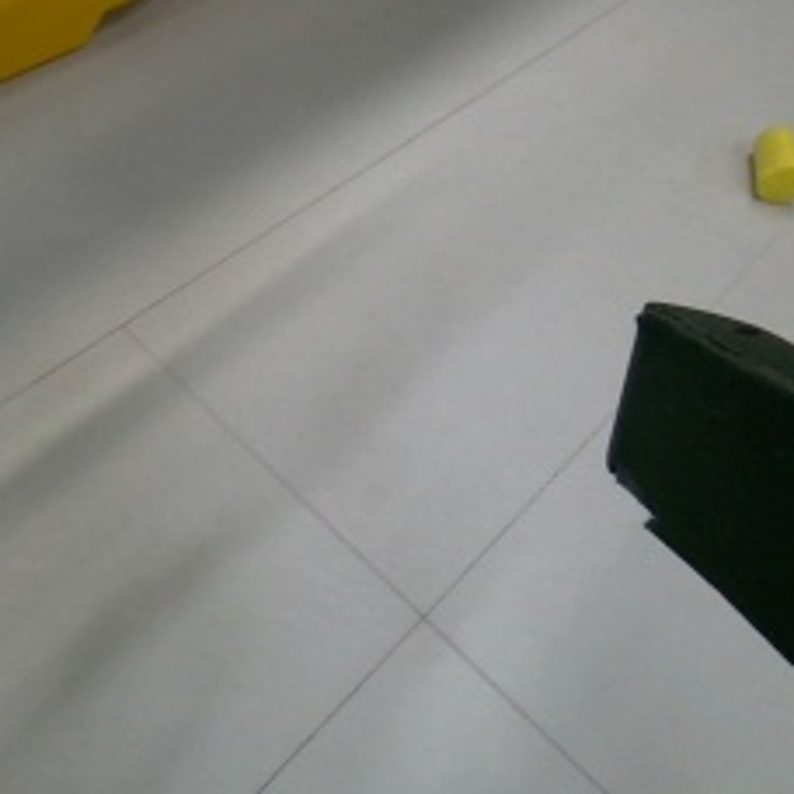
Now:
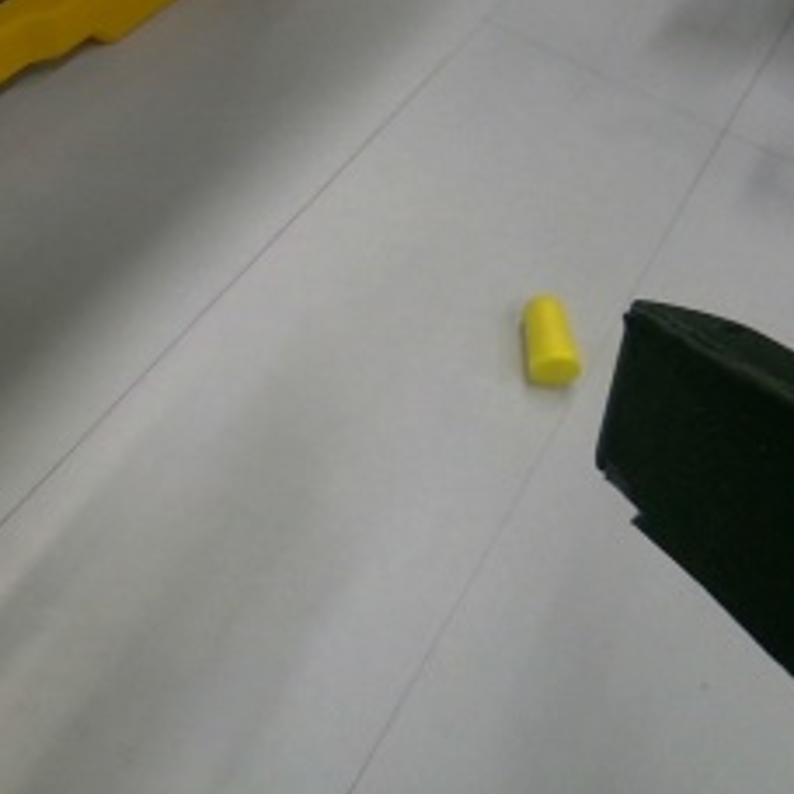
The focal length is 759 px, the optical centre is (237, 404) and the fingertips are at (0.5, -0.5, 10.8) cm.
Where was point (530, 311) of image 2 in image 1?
[761, 140]
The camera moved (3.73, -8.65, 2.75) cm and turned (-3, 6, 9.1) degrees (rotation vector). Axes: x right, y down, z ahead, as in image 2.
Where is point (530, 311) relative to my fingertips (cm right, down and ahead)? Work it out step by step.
Match in image 1: (761, 140)
Lens distortion: small
Corrected for the turn = (761, 140) rotated by (3, -6, -9.1) degrees = (613, 41)
Disparity in y = 41 - 311 = -270 px
Pixels from centre = 41 - 404 = -363 px
Depth = (focal length * move down - pixels from centre * move ahead) / disparity = (759 * (-8.65) - (-363) * 2.75) / (-270) = (-6565.35 - (-998.25)) / (-270) = -5567.1 / (-270) = 20.6 cm
Right of the camera = (x - centre x) * depth / focal length = (530 - 237) * 20.6 / 759 = 8.0 cm
Down from the camera = (y - centre y) * depth / focal length = (311 - 404) * 20.6 / 759 = -2.5 cm
Offset = (right, down, depth) - fingertips = (8.0, -2.5, 20.6) - (0.5, -0.5, 10.8) = (7.5, -2.0, 9.8) cm
Is that point where the fingertips would close? no
